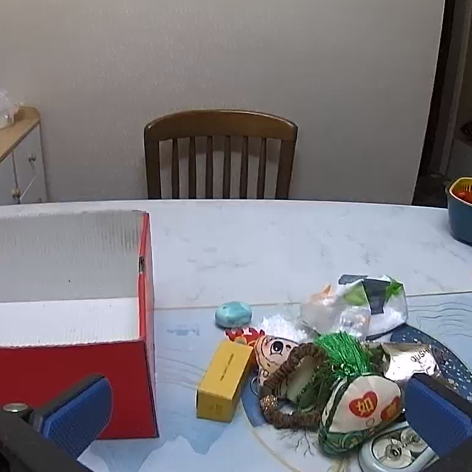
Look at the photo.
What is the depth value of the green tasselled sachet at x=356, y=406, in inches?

Its depth is about 12.9 inches.

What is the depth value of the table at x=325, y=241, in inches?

Its depth is about 26.8 inches.

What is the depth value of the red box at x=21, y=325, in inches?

Its depth is about 17.9 inches.

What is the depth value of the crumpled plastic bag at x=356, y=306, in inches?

Its depth is about 18.6 inches.

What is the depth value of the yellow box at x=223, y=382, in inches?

Its depth is about 14.7 inches.

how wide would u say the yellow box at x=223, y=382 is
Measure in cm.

Roughly 3.4 centimeters.

